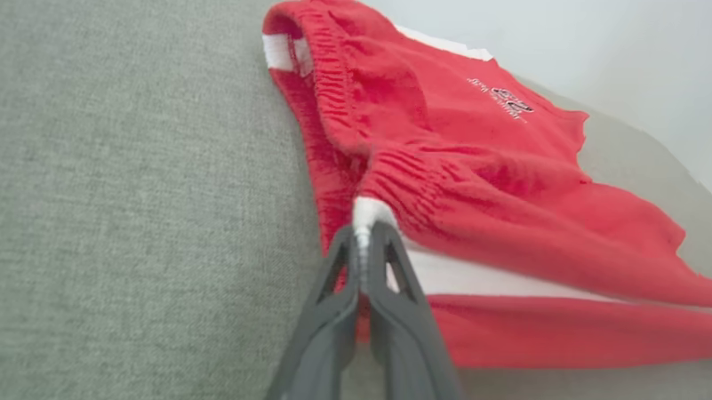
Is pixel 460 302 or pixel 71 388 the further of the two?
pixel 460 302

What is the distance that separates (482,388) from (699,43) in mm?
857

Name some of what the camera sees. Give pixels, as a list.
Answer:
- shorts (481, 164)

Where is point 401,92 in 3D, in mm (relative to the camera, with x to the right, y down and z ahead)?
(25, -57, 232)

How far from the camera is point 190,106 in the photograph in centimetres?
19.1

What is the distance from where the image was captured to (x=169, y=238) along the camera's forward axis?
146 mm

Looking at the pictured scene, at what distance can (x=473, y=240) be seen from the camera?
16.9 cm

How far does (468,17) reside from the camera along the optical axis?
62.1cm

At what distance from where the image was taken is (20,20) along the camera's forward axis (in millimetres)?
181

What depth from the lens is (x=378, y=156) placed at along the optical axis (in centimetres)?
17.1

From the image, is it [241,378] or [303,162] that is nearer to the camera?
[241,378]

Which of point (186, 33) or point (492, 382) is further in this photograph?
point (186, 33)

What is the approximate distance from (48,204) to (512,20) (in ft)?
2.153

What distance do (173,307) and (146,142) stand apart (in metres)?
0.070

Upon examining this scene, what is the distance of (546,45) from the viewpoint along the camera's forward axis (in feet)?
2.217

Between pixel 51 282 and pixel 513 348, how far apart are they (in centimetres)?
16.6

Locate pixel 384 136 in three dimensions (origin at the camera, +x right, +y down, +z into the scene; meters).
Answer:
(0.014, -0.030, 0.208)

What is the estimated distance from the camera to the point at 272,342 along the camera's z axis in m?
0.140
